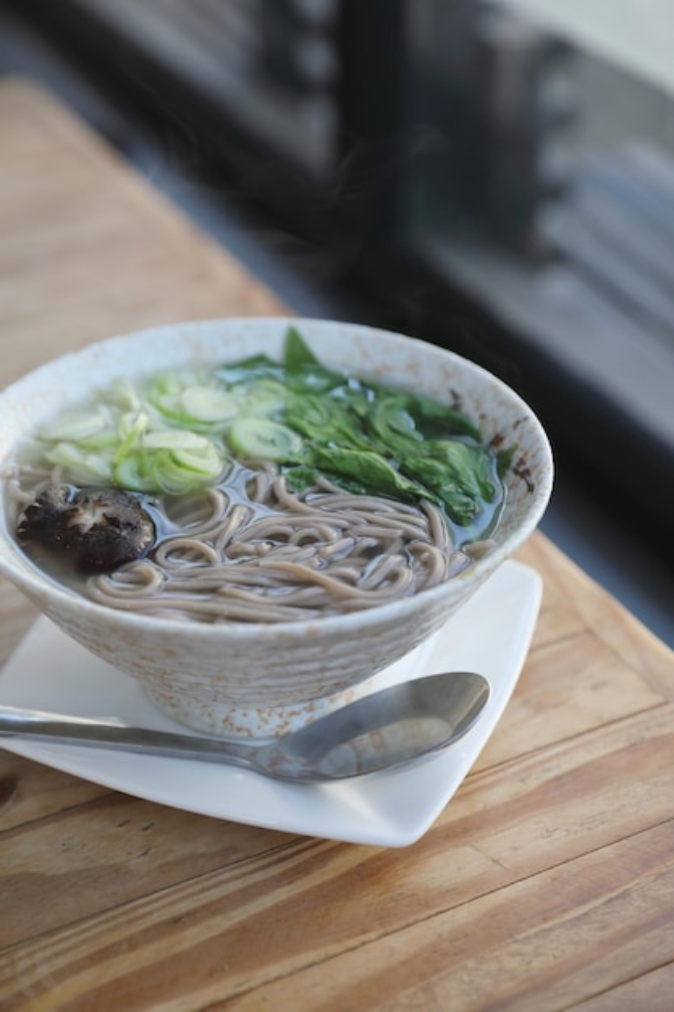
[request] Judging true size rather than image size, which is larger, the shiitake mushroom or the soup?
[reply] the soup
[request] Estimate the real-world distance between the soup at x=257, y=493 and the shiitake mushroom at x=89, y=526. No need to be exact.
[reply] 2 inches
